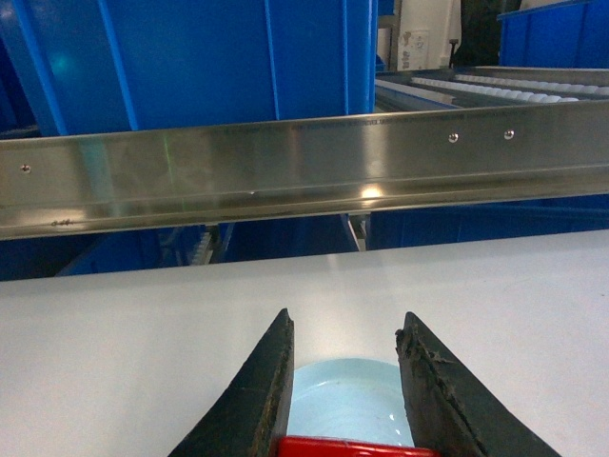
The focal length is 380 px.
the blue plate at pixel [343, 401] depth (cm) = 31.5
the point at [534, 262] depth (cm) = 47.5
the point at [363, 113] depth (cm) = 37.7
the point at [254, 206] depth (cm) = 41.2
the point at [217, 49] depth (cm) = 33.9
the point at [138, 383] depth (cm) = 34.7
